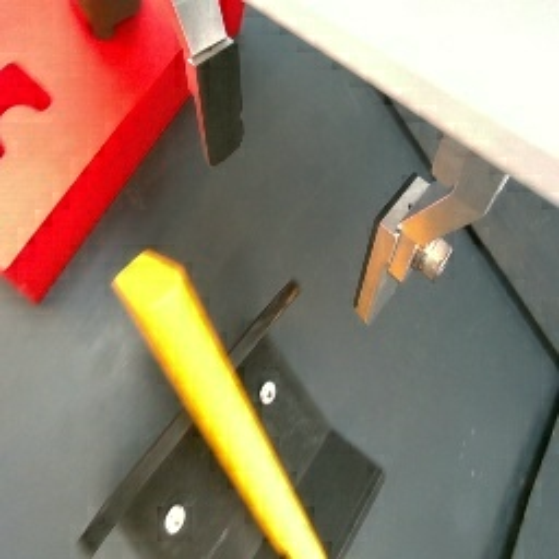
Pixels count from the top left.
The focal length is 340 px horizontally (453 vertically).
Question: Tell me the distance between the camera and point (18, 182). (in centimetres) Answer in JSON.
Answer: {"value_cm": 16.5}

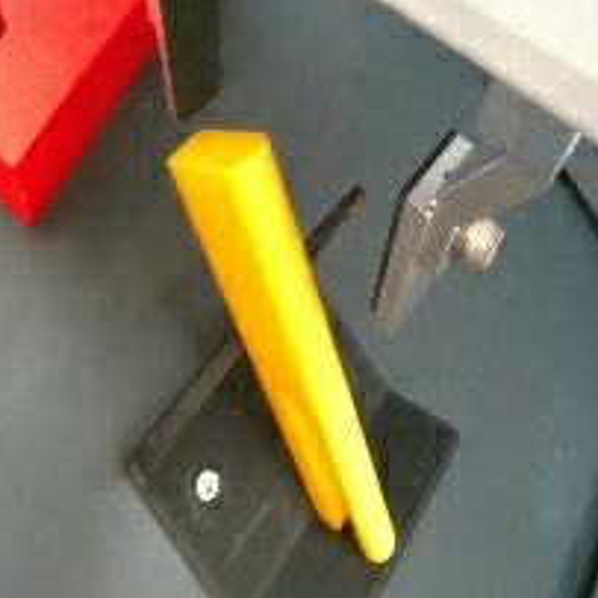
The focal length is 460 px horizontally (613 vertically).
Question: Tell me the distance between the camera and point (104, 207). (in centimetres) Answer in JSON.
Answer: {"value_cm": 22.2}

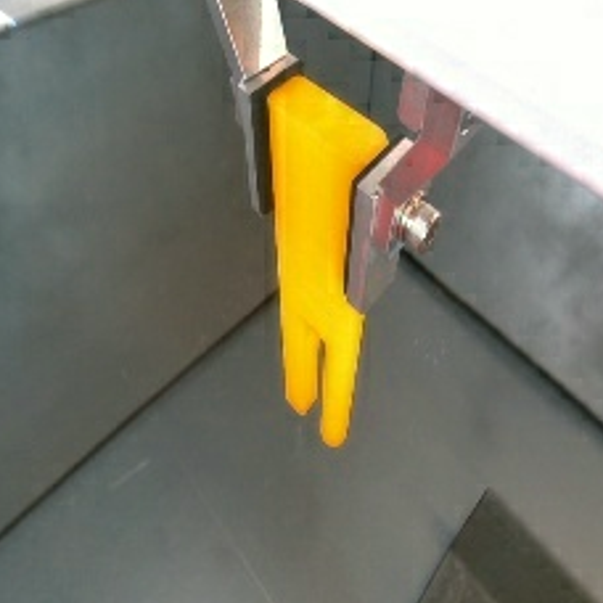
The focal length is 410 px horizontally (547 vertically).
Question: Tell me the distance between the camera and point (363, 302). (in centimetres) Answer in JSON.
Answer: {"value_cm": 12.6}

